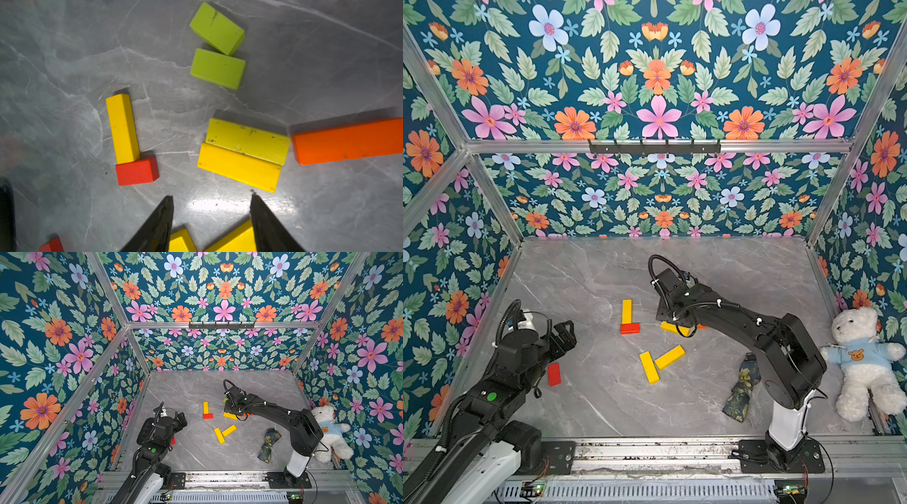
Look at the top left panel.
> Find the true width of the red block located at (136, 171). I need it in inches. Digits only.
1.2
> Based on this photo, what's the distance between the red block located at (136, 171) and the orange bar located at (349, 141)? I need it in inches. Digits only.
9.7
